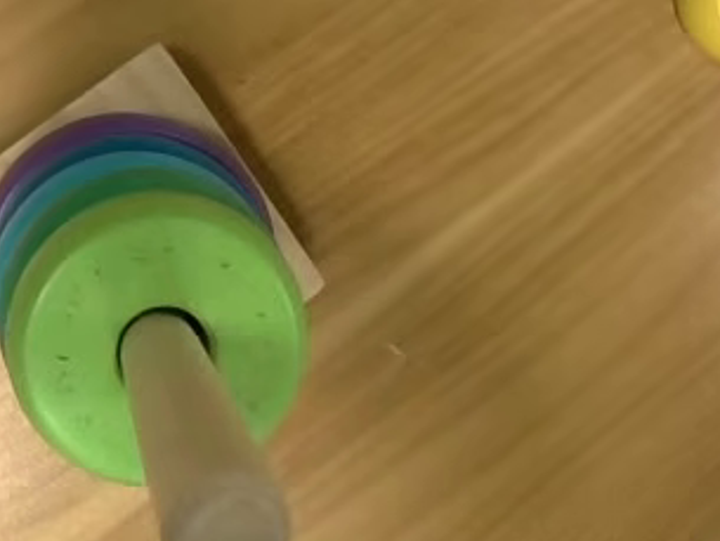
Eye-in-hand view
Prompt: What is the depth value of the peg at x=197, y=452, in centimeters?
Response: Looks like 10.0 cm.

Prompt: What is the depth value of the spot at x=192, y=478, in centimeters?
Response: Looks like 9.4 cm.

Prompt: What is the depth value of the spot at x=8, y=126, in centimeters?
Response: Looks like 25.1 cm.

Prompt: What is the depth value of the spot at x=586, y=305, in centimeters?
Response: Looks like 32.1 cm.

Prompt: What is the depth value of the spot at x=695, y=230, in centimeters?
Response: Looks like 32.9 cm.

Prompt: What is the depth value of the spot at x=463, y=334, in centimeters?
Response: Looks like 30.8 cm.

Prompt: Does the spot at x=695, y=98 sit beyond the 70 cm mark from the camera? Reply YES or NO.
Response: NO

